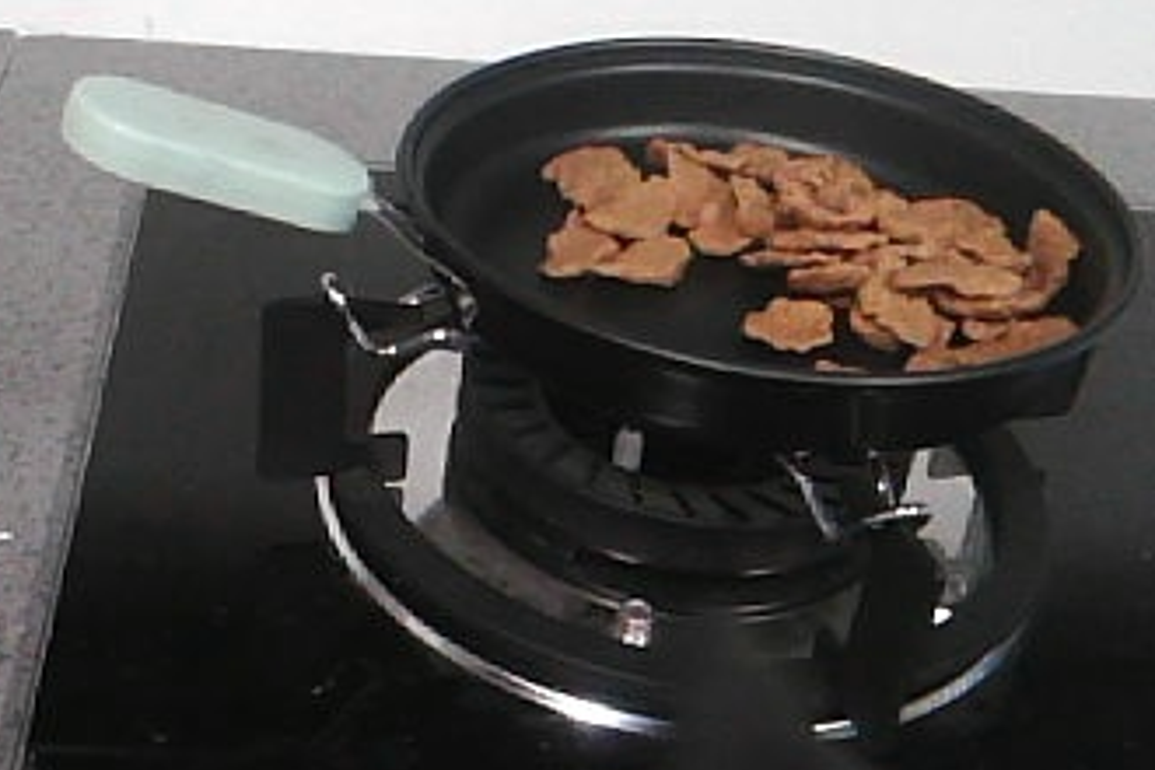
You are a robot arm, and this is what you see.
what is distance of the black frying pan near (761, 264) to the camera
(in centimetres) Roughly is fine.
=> It's about 40 cm away.
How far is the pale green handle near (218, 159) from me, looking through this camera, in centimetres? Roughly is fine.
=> Looks like 33 cm.
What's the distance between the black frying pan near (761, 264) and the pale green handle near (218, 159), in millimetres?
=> roughly 138 mm
